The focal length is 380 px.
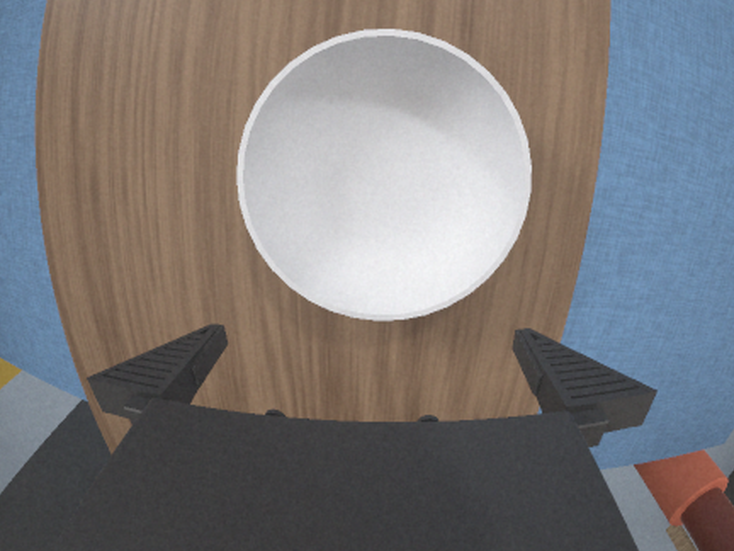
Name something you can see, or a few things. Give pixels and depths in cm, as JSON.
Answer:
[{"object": "bowl", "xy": [384, 174], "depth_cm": 18.2}]

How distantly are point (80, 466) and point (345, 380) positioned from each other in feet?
1.909

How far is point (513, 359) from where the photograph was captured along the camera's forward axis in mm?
222

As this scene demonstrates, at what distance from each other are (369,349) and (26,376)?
7.815ft

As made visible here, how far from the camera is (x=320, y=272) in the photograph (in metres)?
0.187

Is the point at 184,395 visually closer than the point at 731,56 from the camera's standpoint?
Yes

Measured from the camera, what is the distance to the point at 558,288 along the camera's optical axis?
0.667ft

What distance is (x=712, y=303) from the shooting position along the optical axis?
20.3cm

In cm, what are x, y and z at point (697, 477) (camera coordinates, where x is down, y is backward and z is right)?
(25.0, -28.2, 36.9)

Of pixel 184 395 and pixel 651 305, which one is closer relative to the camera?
pixel 184 395

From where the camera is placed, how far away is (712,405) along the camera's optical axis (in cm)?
24.1

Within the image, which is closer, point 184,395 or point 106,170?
point 184,395

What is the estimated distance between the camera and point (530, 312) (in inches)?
8.25

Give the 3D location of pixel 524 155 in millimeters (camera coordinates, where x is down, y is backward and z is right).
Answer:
(-50, -147, 66)

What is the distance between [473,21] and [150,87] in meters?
0.178

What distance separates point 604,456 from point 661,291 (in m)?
0.157

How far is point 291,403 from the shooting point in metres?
0.244

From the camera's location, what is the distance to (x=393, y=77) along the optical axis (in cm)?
15.9
